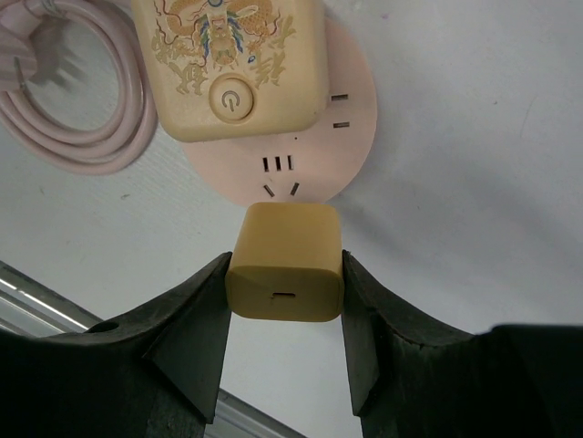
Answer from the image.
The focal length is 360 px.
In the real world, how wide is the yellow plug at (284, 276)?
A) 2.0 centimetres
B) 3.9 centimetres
B)
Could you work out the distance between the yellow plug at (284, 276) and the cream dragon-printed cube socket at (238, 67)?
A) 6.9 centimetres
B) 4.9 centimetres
A)
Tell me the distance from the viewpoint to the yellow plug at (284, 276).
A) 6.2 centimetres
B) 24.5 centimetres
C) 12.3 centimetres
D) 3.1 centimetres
C)
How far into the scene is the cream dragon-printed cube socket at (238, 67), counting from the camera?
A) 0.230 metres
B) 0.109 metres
B)
